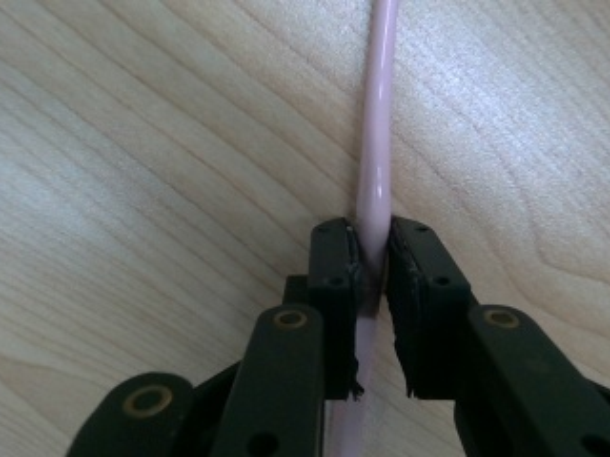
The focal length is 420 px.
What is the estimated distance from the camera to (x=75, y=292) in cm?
11.9

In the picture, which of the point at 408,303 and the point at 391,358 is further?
the point at 391,358

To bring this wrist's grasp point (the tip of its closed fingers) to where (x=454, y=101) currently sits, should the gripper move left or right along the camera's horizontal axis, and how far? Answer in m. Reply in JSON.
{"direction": "right", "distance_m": 0.020}

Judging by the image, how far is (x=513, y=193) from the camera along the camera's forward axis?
10.3 cm

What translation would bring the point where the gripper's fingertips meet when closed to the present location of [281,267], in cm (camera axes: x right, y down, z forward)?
(-2.3, 0.4, 0.1)

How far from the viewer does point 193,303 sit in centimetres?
11.7

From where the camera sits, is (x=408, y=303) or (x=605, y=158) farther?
(x=605, y=158)

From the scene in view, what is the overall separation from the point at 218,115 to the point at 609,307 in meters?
0.12

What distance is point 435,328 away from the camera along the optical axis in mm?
71

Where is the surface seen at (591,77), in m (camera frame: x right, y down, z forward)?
(0.069, -0.037, 0.095)

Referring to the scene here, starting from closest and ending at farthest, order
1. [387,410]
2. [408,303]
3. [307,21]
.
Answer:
1. [408,303]
2. [307,21]
3. [387,410]

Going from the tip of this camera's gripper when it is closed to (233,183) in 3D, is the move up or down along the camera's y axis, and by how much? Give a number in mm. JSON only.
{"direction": "up", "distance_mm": 18}

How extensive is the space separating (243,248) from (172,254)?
19mm

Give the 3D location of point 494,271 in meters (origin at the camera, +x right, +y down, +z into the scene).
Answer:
(0.052, 0.012, 0.109)

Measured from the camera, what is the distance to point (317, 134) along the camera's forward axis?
0.10 metres

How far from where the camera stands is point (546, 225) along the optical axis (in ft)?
0.34

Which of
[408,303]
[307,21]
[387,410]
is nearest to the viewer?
[408,303]

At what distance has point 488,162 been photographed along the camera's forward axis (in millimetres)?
102

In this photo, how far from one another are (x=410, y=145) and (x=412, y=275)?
0.135 feet

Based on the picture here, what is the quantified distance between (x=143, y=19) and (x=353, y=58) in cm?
5.0

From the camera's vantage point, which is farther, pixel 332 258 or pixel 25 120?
pixel 25 120

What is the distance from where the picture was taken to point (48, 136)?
108 millimetres

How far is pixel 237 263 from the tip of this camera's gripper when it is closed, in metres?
0.04

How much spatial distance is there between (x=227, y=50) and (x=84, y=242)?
0.06 meters

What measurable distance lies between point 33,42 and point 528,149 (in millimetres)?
123

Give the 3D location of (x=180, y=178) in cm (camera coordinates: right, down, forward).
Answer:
(-3.2, -1.3, 10.8)

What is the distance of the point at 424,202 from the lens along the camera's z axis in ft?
0.35
